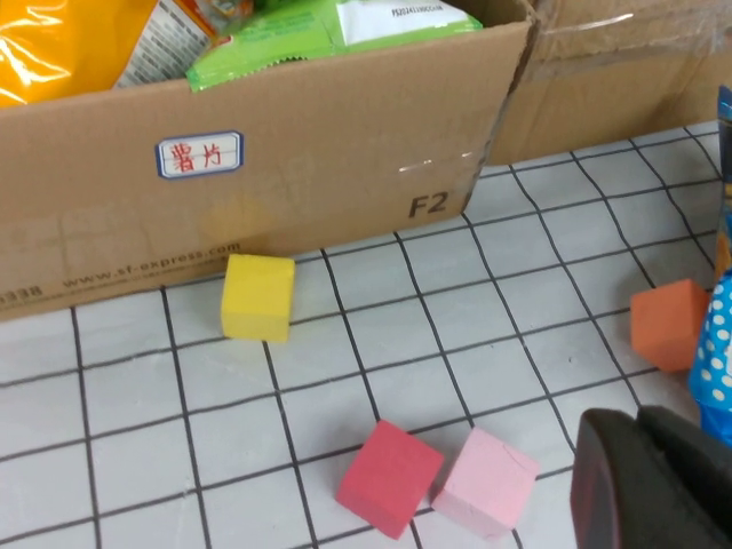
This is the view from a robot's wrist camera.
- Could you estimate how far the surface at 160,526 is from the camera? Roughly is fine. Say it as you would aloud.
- thirty-three centimetres
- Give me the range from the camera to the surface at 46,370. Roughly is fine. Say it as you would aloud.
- thirty-seven centimetres
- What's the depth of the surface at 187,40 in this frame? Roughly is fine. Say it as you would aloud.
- thirty-seven centimetres
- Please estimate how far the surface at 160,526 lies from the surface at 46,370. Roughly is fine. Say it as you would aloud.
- eleven centimetres
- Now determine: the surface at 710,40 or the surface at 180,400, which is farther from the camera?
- the surface at 710,40
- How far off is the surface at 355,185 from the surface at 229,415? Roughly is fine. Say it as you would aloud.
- fourteen centimetres
